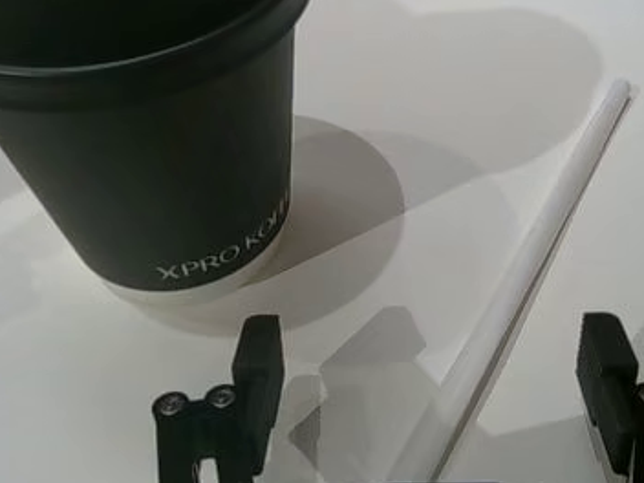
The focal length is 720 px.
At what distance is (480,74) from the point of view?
281mm

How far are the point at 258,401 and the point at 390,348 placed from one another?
2.37 inches

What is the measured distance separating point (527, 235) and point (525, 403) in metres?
0.059

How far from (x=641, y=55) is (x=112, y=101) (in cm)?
23.0

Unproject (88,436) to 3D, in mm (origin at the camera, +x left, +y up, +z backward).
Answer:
(60, -50, -196)

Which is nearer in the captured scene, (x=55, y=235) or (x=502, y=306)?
(x=502, y=306)

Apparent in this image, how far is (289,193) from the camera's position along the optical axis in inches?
8.79

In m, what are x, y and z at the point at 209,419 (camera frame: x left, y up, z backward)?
(0.023, -0.036, -0.153)

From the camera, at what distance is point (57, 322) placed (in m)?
0.218

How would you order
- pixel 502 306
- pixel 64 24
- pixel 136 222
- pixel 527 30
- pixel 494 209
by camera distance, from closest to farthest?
pixel 64 24
pixel 136 222
pixel 502 306
pixel 494 209
pixel 527 30

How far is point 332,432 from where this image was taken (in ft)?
0.630

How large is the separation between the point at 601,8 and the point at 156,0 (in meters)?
0.238

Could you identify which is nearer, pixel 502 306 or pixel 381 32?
pixel 502 306

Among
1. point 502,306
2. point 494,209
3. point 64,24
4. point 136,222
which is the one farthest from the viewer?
point 494,209

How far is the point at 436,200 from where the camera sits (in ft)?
0.789

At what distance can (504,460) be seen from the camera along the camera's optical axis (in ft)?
0.603

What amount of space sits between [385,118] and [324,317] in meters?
0.090

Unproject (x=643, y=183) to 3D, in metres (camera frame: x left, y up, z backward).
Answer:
(-0.111, 0.020, -0.240)

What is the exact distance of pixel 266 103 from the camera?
169 mm

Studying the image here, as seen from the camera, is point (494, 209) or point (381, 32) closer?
point (494, 209)

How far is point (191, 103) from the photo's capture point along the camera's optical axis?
150 millimetres

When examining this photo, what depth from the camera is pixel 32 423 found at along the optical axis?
0.199m

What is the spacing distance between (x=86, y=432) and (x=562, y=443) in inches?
4.86
